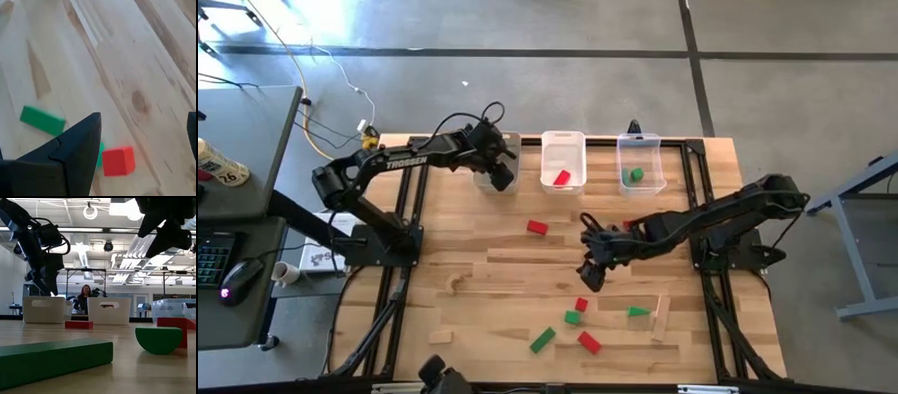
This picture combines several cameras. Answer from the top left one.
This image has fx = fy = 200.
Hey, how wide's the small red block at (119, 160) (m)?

Around 0.039m across.

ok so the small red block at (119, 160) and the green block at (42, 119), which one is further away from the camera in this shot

The green block is further away.

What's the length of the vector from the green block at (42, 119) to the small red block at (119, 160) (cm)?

Roughly 14.0cm in a straight line.

